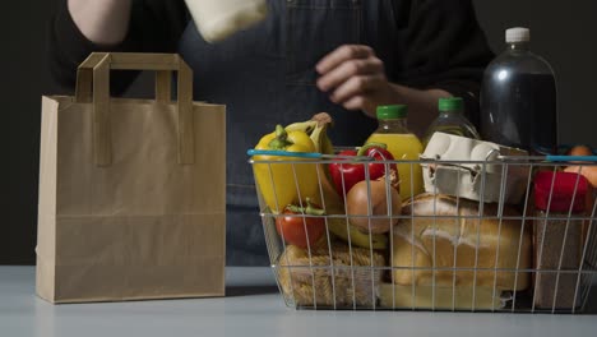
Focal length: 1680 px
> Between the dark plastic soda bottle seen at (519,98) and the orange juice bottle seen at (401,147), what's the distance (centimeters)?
17 centimeters.
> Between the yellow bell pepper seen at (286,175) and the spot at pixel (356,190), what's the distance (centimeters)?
9 centimeters.
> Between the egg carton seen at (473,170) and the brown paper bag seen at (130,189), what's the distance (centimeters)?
46 centimeters.
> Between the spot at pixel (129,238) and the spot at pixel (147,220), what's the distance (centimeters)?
3 centimeters.
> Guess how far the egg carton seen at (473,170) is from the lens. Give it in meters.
2.07 meters.
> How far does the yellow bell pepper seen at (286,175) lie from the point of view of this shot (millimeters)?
2117 millimeters.
